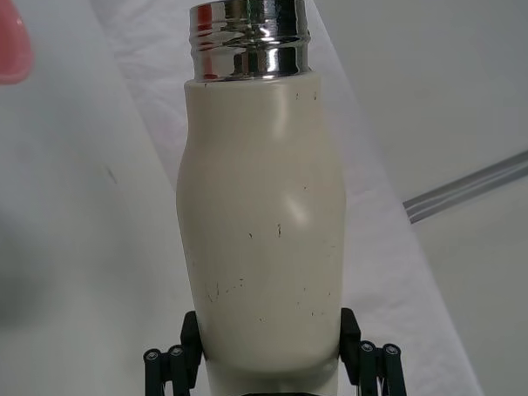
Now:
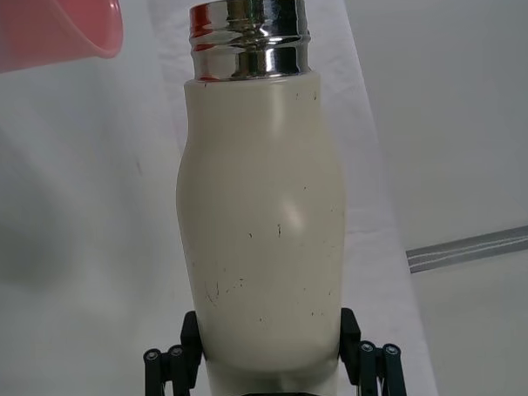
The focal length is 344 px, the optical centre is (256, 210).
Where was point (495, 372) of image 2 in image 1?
[512, 302]
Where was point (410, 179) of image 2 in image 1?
[397, 129]
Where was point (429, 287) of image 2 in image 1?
[435, 233]
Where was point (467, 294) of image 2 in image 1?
[473, 232]
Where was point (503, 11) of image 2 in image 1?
out of view
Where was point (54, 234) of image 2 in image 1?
[30, 268]
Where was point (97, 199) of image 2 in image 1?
[72, 221]
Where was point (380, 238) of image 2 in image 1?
[375, 196]
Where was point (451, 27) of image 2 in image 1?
out of view
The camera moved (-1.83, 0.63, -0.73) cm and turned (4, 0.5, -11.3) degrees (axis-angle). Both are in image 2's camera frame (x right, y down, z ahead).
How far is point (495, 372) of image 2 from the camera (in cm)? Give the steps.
In image 1: (512, 302)
Lens distortion: small
Without the rotation = (512, 302) rotated by (-4, -0.5, 11.3) degrees = (488, 377)
Parallax in x = 488 - 495 = -7 px, too small to triangulate
Estimated depth ≈ 72.7 cm
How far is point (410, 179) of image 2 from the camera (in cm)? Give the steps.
In image 1: (397, 129)
Lens distortion: small
Without the rotation = (397, 129) rotated by (-4, -0.5, 11.3) degrees = (403, 182)
Parallax in x = 403 - 410 = -7 px, too small to triangulate
Estimated depth ≈ 71.4 cm
